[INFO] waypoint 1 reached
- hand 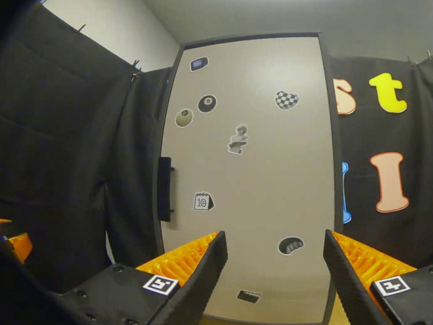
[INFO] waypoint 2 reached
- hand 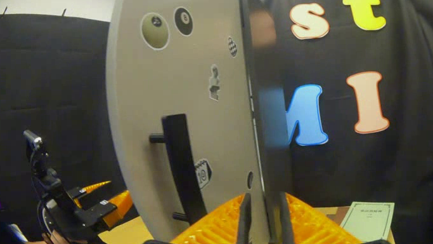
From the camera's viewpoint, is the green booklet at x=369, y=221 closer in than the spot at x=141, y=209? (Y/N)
N.
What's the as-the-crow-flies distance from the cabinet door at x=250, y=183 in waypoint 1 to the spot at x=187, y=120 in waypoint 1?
0.211 m.
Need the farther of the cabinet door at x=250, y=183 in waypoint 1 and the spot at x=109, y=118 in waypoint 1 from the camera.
The spot at x=109, y=118 in waypoint 1.
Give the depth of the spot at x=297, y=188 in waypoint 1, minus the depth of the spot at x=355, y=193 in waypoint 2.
-0.347 m.
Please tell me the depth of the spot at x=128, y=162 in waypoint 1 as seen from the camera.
1.257 m.
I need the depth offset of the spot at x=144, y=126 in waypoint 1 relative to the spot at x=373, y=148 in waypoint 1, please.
0.557 m.
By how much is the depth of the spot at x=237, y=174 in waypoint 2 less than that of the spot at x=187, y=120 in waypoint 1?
0.110 m.
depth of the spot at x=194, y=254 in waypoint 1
0.122 m.
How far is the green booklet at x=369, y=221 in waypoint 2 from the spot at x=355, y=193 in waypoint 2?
0.284 m.
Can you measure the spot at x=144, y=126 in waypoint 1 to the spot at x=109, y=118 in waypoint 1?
0.419 m.
